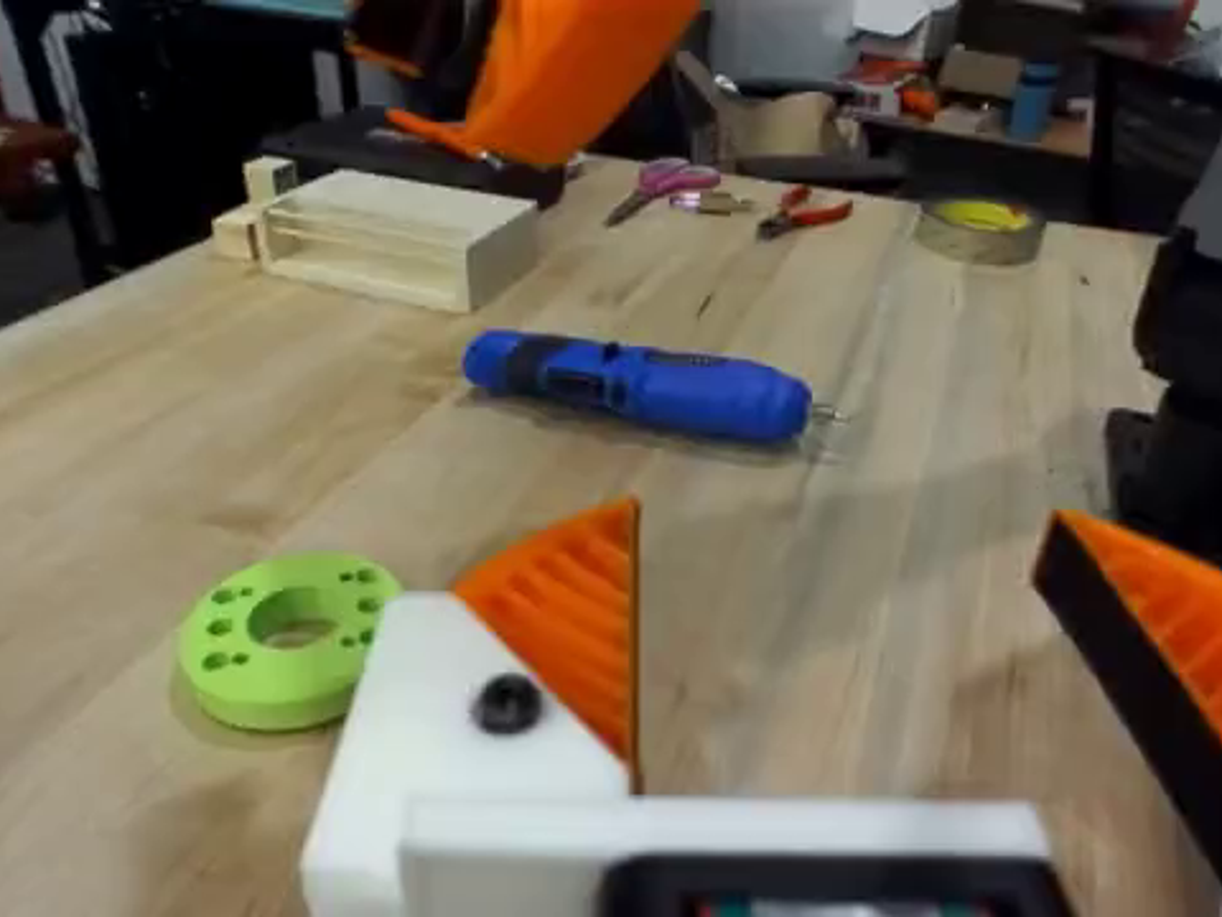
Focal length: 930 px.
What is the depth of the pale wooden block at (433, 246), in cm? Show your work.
Real size: about 20.8 cm
Edges: (261, 218), (530, 263)
Apparent size = sqrt((530 - 261)^2 + (263 - 218)^2) = 273 px
Distance from the camera = focal length * real size / apparent size = 930 * 20.8 / 273 = 70.9 cm
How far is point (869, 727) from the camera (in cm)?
36.3
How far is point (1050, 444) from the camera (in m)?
0.55
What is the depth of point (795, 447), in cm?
53.4
